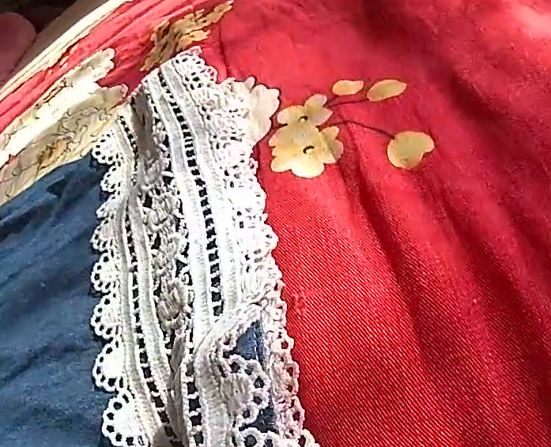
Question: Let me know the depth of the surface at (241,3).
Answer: Roughly 31.6cm.

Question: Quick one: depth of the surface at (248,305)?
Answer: It's 11.8cm away.

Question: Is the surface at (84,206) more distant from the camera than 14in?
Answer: no

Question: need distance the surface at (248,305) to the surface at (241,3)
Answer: Looks like 26.6cm.

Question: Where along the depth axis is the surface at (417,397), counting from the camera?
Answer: Depth: 10.5cm.

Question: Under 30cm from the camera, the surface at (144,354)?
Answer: yes

